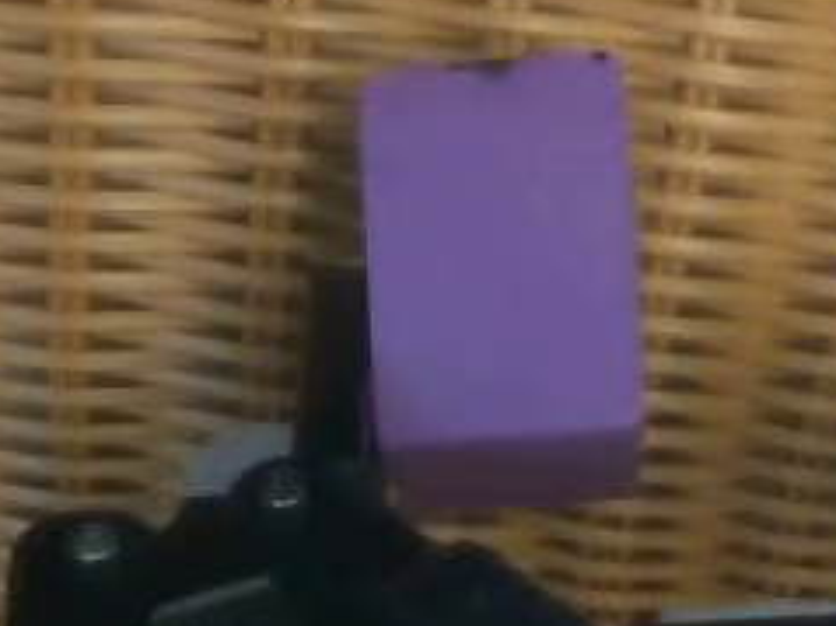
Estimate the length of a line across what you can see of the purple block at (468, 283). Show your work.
Physical size: about 2.7 cm
Edge pixels: (367, 288), (633, 276)
Apparent size = sqrt((633 - 367)^2 + (288 - 276)^2) = 266 px
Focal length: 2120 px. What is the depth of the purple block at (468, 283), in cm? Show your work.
Distance = focal length * physical size / apparent size = 2120 * 2.7 / 266 = 21.5 cm
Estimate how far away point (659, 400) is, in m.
0.283
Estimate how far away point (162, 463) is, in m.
0.285
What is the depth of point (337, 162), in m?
0.263
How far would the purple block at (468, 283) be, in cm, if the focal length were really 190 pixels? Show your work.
Distance = focal length * physical size / apparent size = 190 * 2.7 / 266 = 1.9 cm
